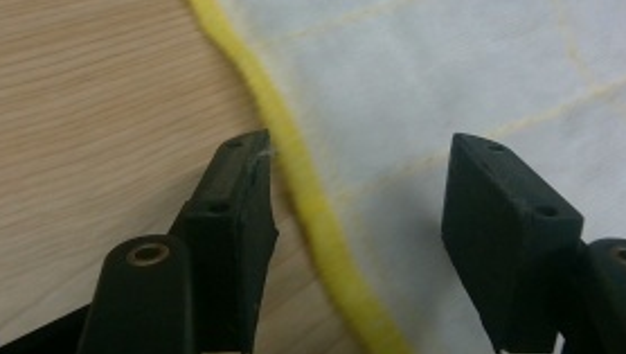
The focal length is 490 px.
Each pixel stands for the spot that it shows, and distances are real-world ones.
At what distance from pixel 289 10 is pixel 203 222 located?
92 millimetres

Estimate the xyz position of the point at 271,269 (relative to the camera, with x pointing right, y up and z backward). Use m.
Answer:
(-0.009, -0.020, -0.106)

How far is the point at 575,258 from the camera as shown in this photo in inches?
2.75

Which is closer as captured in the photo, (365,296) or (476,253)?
(476,253)

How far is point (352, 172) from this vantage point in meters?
0.119

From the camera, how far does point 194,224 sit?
70 millimetres

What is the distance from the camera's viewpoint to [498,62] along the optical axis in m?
0.142

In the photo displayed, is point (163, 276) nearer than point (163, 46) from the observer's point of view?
Yes

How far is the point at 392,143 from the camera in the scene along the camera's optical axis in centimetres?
12.4

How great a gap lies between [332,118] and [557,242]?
6.9 cm

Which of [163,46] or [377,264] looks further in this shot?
[163,46]

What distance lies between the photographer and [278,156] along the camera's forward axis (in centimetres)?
11.9

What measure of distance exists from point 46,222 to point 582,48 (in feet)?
0.507

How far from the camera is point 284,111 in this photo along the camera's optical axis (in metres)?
0.126

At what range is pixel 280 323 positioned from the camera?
0.331ft

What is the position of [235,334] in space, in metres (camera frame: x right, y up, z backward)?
(-0.012, -0.023, -0.074)

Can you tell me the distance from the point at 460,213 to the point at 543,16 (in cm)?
9.7

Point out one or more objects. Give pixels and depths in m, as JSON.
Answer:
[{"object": "yellow hem", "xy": [316, 215], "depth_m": 0.113}]
